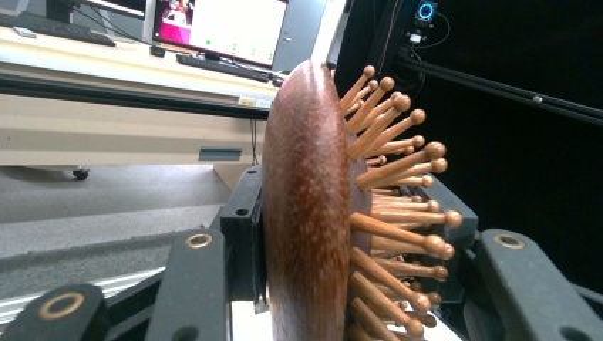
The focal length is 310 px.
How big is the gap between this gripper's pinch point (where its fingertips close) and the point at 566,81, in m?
1.15

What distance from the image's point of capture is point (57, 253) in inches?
45.35

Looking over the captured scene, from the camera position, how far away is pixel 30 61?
905 millimetres

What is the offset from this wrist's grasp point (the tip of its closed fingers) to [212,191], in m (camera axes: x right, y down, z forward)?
(-0.549, 0.116, 1.750)

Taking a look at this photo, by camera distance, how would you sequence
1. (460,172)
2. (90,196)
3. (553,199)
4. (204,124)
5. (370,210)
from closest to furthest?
(370,210) < (553,199) < (460,172) < (204,124) < (90,196)

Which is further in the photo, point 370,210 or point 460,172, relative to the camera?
point 460,172

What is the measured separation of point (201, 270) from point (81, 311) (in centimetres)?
2.1

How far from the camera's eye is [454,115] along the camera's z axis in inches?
47.74

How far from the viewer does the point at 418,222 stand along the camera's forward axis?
83 millimetres

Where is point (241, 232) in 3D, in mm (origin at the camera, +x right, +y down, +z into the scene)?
(-16, 16, 81)

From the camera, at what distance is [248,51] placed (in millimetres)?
1630

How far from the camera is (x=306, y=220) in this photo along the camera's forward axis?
0.212 ft

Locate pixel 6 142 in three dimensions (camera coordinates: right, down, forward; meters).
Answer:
(-0.983, -0.093, 1.020)

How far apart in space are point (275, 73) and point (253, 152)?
0.49 m

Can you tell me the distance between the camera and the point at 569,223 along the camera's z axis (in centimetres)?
93.7

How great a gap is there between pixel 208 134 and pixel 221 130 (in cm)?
6.1

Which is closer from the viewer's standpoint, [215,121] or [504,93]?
[504,93]

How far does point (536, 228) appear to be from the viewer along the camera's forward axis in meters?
1.01

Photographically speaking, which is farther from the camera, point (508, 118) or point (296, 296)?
point (508, 118)

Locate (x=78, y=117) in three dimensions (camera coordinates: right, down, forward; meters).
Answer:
(-0.793, -0.190, 1.088)

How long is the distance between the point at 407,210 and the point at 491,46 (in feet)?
4.16

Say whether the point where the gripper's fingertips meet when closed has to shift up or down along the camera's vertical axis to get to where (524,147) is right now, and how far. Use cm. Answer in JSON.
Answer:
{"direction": "up", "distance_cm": 8.6}

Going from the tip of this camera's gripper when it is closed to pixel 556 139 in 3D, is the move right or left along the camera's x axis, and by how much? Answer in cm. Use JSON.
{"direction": "right", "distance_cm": 77.2}

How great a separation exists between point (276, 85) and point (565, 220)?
4.087 feet

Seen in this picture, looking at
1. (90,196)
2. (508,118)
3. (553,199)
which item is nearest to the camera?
(553,199)

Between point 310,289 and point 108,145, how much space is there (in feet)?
4.49

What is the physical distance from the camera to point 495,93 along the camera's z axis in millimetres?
1029
